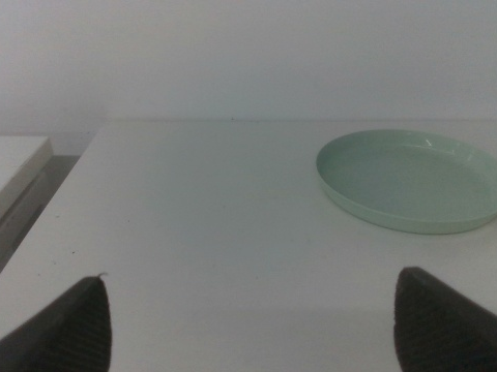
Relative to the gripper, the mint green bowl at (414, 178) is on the right.
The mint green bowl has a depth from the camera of 19.0 in.
